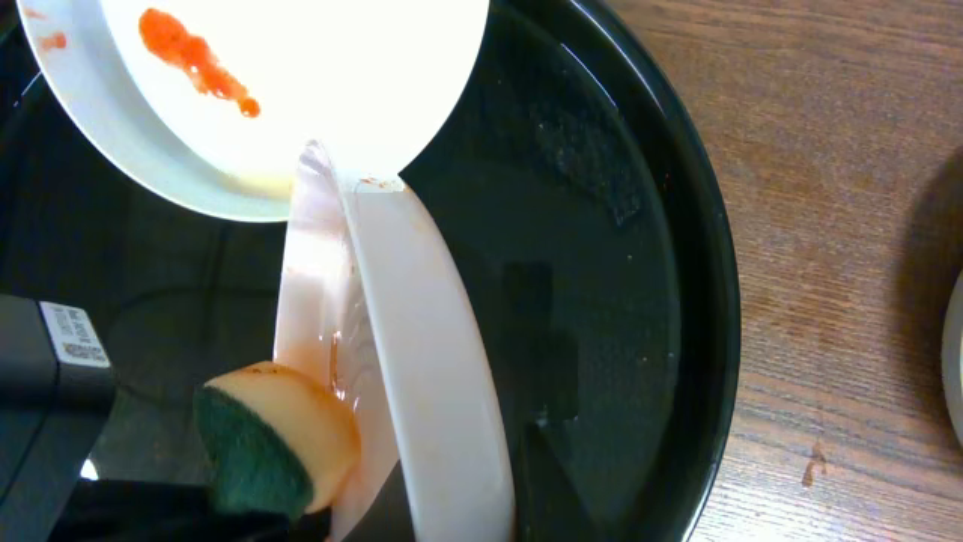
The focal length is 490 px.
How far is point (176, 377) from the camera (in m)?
0.224
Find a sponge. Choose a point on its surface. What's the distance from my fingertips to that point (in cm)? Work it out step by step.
Where the fingertips would meet: at (476, 448), depth ≈ 9.5 cm
Sponge: at (276, 423), depth ≈ 14.5 cm
Ahead = object depth − fingertip depth = 14.5 − 9.5 = 5.0 cm
Right of the fingertips ≈ -6.0 cm
Down from the fingertips ≈ 1.1 cm
Total distance = √(ahead² + right² + down²) = √(5.0² + (-6.0)² + 1.1²) = 7.9 cm
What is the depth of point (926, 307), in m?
0.199
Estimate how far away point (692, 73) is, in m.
0.208
